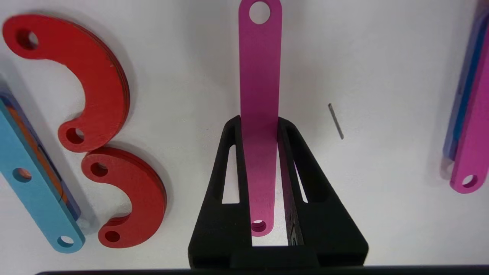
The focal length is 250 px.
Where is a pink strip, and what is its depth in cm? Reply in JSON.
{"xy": [260, 95], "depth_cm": 11.4}
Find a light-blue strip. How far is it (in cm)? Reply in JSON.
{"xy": [34, 179], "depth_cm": 13.8}
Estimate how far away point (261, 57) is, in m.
0.108
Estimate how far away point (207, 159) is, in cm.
15.2
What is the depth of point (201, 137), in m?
0.147
